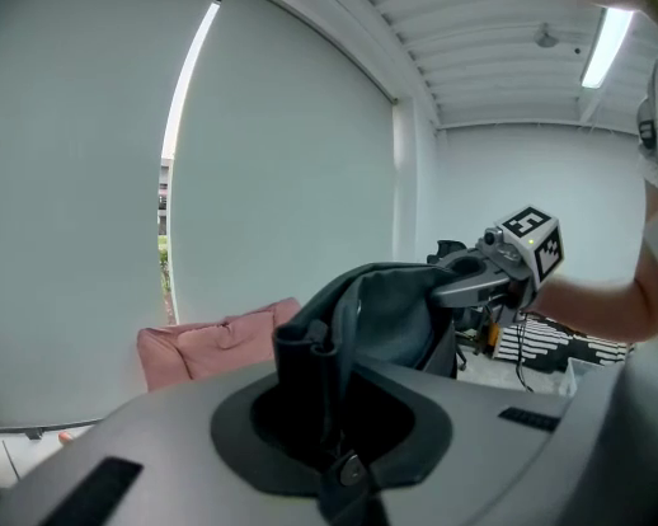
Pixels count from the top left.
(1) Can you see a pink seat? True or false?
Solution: True
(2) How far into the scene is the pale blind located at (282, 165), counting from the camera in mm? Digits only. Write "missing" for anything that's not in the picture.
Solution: 768
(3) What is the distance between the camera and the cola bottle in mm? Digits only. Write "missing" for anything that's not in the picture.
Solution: missing
